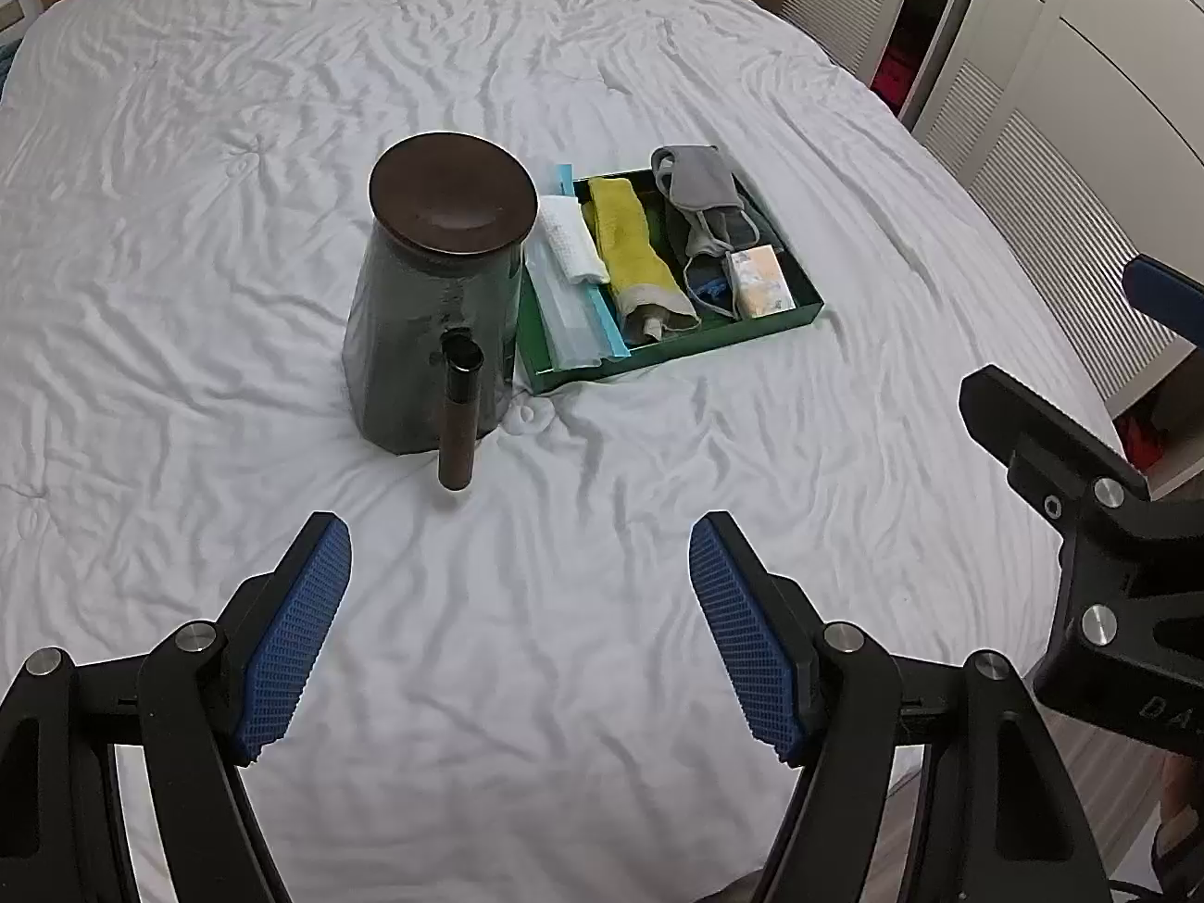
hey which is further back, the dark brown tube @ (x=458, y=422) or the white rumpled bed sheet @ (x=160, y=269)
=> The white rumpled bed sheet, I'd say.
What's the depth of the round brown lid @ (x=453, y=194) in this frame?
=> It's about 27.8 centimetres away.
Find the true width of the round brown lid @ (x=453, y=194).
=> Somewhere near 8.5 centimetres.
